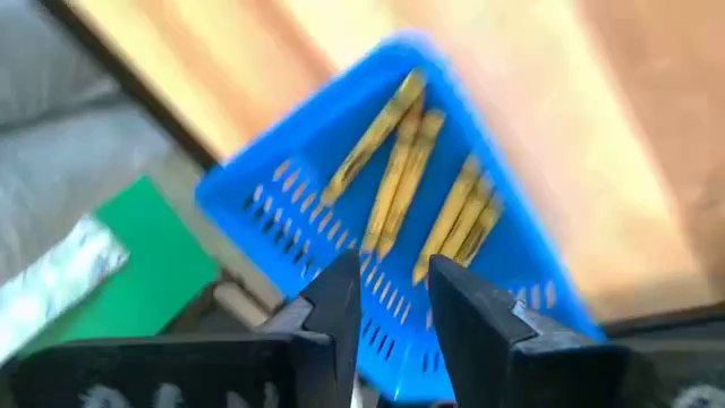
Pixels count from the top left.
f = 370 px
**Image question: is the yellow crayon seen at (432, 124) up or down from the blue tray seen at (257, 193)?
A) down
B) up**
B)

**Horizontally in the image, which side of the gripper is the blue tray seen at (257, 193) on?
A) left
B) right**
A)

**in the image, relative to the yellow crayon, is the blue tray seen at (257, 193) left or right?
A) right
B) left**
B)

